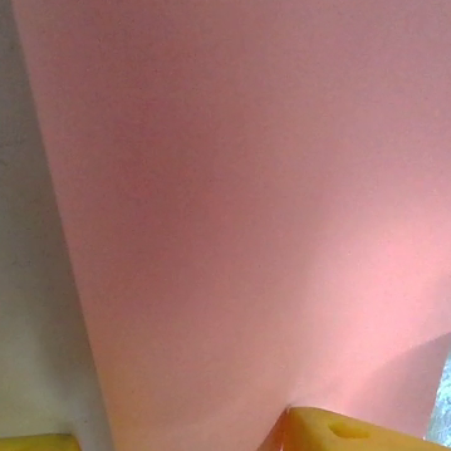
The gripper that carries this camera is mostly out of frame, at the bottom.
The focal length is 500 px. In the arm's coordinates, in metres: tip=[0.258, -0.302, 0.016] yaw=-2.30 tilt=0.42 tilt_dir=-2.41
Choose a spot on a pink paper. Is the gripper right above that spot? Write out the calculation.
Pink paper: at (275, 124)
Spot straight below the gripper: (157, 426)
Gap right in the picture: about 0.019 m
Gap up in the picture: about 0.056 m
Picture right, in the arm's axes = (cos(yaw), sin(yaw)) = (cos(-2.30), sin(-2.30)) = (-0.666, -0.746)
Picture up, in the arm's axes = (-sin(yaw), cos(yaw)) = (0.746, -0.666)
Move = gap right * picture right + gap up * picture up = 0.019 * (-0.666, -0.746) + 0.056 * (0.746, -0.666) = (0.029, -0.051) m
New position = tip + move = (0.258, -0.302) + (0.029, -0.051) = (0.287, -0.353) m
Length of the move = sqrt(0.029^2 + (-0.051)^2) = 0.059 m
Lined up (within 0.02 m)? 0.059 >= 0.02, so no
